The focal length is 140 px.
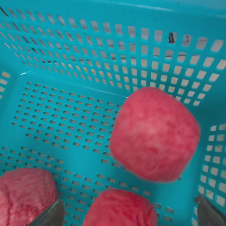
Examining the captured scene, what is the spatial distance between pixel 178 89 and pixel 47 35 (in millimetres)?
146

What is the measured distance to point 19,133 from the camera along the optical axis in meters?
0.222

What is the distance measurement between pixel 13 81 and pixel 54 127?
0.328ft

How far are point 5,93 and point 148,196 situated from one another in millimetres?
250

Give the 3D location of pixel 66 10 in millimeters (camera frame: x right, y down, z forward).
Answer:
(-35, -74, 119)

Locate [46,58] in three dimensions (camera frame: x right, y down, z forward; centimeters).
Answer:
(-8.1, -6.3, 18.9)

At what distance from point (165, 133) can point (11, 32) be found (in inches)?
7.43

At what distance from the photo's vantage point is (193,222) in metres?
0.137

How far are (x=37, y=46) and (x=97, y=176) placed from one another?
16.1 cm

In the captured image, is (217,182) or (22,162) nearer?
(217,182)

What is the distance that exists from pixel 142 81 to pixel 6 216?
7.01 inches

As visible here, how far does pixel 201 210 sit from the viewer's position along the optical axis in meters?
0.076

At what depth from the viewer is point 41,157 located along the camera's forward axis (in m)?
0.204

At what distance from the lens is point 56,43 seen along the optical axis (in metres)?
0.161

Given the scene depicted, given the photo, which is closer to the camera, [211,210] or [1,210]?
[211,210]

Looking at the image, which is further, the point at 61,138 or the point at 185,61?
the point at 61,138

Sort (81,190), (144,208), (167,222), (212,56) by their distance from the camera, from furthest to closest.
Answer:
(81,190)
(167,222)
(144,208)
(212,56)

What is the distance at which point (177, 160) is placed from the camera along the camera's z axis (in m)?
0.096

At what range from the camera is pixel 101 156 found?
182mm

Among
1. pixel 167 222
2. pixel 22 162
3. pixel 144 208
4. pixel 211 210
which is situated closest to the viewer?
pixel 211 210

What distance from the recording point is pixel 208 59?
4.40 inches

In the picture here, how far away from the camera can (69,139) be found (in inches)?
7.89

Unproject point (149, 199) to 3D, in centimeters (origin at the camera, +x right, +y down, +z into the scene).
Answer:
(4.6, 9.9, 15.7)
